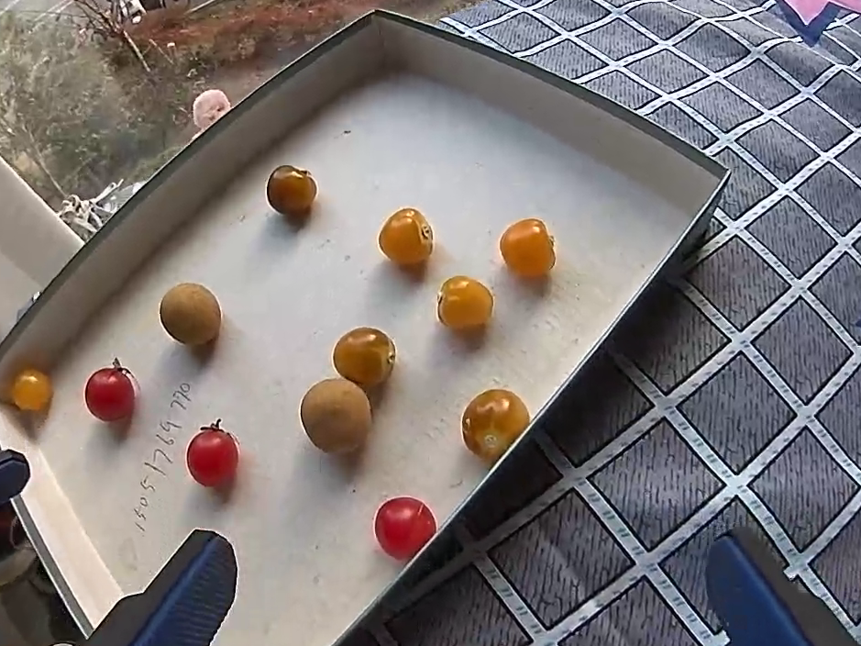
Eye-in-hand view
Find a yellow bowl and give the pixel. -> Can't see any yellow bowl.
